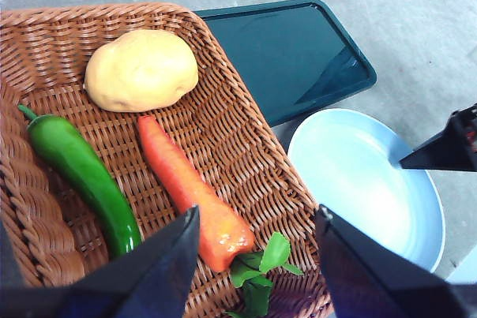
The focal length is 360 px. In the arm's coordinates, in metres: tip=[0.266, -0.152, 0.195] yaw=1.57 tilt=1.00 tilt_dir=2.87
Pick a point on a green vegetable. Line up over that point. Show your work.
Green vegetable: at (257, 286)
Going straight down, the gripper lands at: (164, 316)
Error right in the image ~ 0.059 m
Error up in the image ~ 0.018 m
Image right, in the arm's axes = (cos(yaw), sin(yaw)) = (cos(1.57), sin(1.57)) = (0.001, 1.000)
Image up, in the arm's axes = (-sin(yaw), cos(yaw)) = (-1.000, 0.001)
Move = error right * image right + error up * image up = 0.059 * (0.001, 1.000) + 0.018 * (-1.000, 0.001) = (-0.018, 0.059) m
Target = tip + move = (0.266, -0.152) + (-0.018, 0.059) = (0.248, -0.093) m
Distance to move = sqrt((-0.018)**2 + 0.059**2) = 0.062 m
Lined up before the move (within 0.02 m)? 0.062 >= 0.02, so no
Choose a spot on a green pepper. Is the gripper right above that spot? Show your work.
Green pepper: at (57, 140)
Going straight down, the gripper lands at: (164, 316)
Error right in the image ~ -0.098 m
Error up in the image ~ 0.100 m
Image right, in the arm's axes = (cos(yaw), sin(yaw)) = (cos(1.57), sin(1.57)) = (0.001, 1.000)
Image up, in the arm's axes = (-sin(yaw), cos(yaw)) = (-1.000, 0.001)
Move = error right * image right + error up * image up = -0.098 * (0.001, 1.000) + 0.100 * (-1.000, 0.001) = (-0.100, -0.098) m
Target = tip + move = (0.266, -0.152) + (-0.100, -0.098) = (0.166, -0.250) m
Distance to move = sqrt((-0.100)**2 + (-0.098)**2) = 0.140 m
Lined up (within 0.02 m)? 0.140 >= 0.02, so no
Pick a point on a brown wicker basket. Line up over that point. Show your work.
Brown wicker basket: at (222, 130)
Going straight down, the gripper lands at: (164, 316)
Error right in the image ~ 0.024 m
Error up in the image ~ 0.150 m
Image right, in the arm's axes = (cos(yaw), sin(yaw)) = (cos(1.57), sin(1.57)) = (0.001, 1.000)
Image up, in the arm's axes = (-sin(yaw), cos(yaw)) = (-1.000, 0.001)
Move = error right * image right + error up * image up = 0.024 * (0.001, 1.000) + 0.150 * (-1.000, 0.001) = (-0.150, 0.024) m
Target = tip + move = (0.266, -0.152) + (-0.150, 0.024) = (0.116, -0.128) m
Distance to move = sqrt((-0.150)**2 + 0.024**2) = 0.152 m
Lined up before the move (within 0.02 m)? 0.152 >= 0.02, so no
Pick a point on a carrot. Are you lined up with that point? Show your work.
Carrot: at (166, 152)
Going straight down, the gripper lands at: (164, 316)
Error right in the image ~ -0.023 m
Error up in the image ~ 0.111 m
Image right, in the arm's axes = (cos(yaw), sin(yaw)) = (cos(1.57), sin(1.57)) = (0.001, 1.000)
Image up, in the arm's axes = (-sin(yaw), cos(yaw)) = (-1.000, 0.001)
Move = error right * image right + error up * image up = -0.023 * (0.001, 1.000) + 0.111 * (-1.000, 0.001) = (-0.111, -0.023) m
Target = tip + move = (0.266, -0.152) + (-0.111, -0.023) = (0.155, -0.175) m
Distance to move = sqrt((-0.111)**2 + (-0.023)**2) = 0.113 m
Lined up (within 0.02 m)? 0.113 >= 0.02, so no
